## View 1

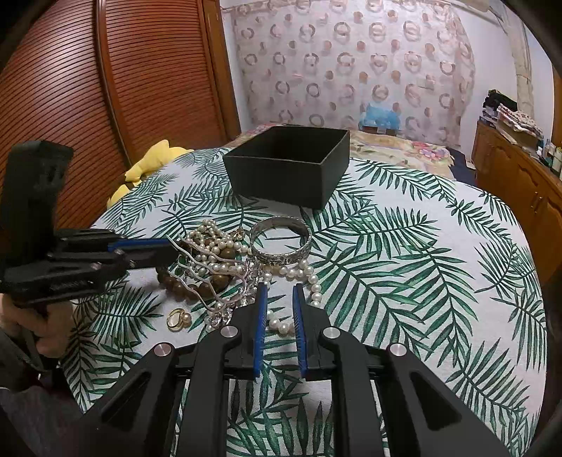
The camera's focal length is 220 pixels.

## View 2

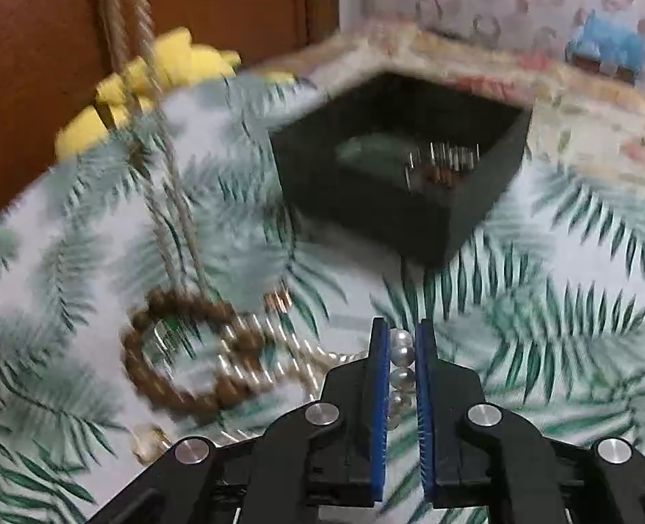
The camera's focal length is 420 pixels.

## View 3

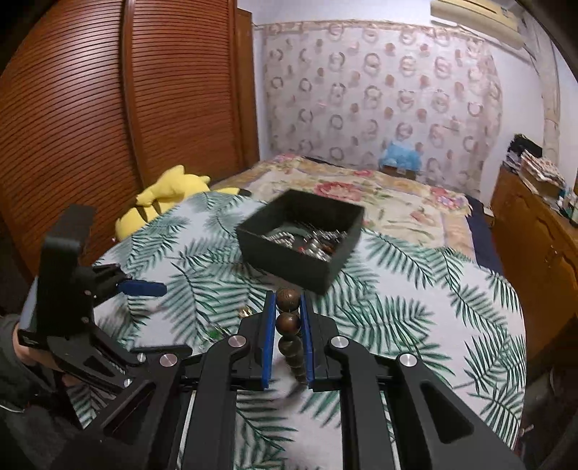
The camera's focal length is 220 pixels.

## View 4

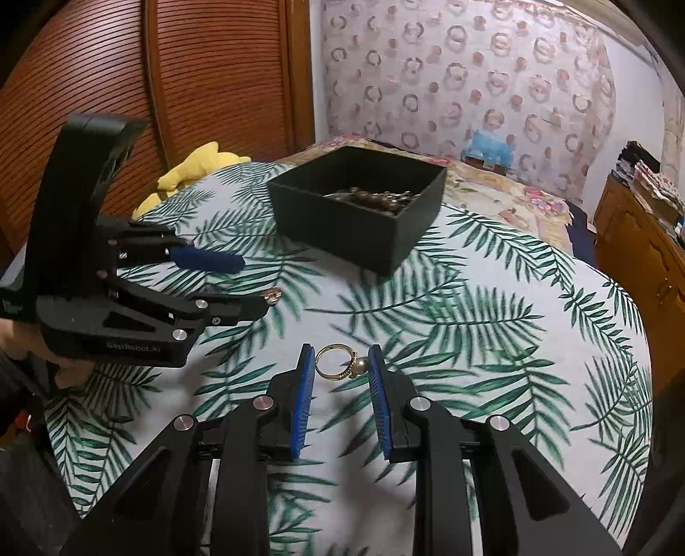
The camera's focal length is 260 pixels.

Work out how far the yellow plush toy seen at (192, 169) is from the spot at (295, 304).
distance from the yellow plush toy seen at (192, 169) to the spot at (295, 304) is roughly 65.2 cm
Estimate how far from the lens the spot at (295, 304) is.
Seen from the camera, the spot at (295, 304) lies at a depth of 19.2 cm.
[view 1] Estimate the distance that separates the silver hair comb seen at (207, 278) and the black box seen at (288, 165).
The straight-line distance between the silver hair comb seen at (207, 278) and the black box seen at (288, 165) is 13.4 cm.
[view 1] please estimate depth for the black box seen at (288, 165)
The black box seen at (288, 165) has a depth from the camera of 21.1 cm.
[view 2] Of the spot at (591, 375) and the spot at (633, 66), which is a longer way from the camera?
Looking at the spot at (591, 375) and the spot at (633, 66), the one further back is the spot at (633, 66).
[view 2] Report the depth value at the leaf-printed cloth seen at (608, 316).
The camera depth at the leaf-printed cloth seen at (608, 316) is 19.1 cm.
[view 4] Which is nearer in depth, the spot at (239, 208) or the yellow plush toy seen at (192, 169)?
Of the spot at (239, 208) and the yellow plush toy seen at (192, 169), the lower depth value goes to the spot at (239, 208).
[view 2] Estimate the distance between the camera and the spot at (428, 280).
Judging by eye, the spot at (428, 280) is 22.8 cm from the camera.
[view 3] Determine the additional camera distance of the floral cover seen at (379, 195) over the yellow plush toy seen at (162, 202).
The offset in depth of the floral cover seen at (379, 195) relative to the yellow plush toy seen at (162, 202) is 40.4 cm.
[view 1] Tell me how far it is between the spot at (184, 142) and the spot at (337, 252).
In the real scene, the spot at (184, 142) and the spot at (337, 252) are separated by 118.6 cm, point to point.
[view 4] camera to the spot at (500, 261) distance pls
The spot at (500, 261) lies at roughly 21.5 cm from the camera.
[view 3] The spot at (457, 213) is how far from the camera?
From the lens, the spot at (457, 213) is about 94.2 cm away.
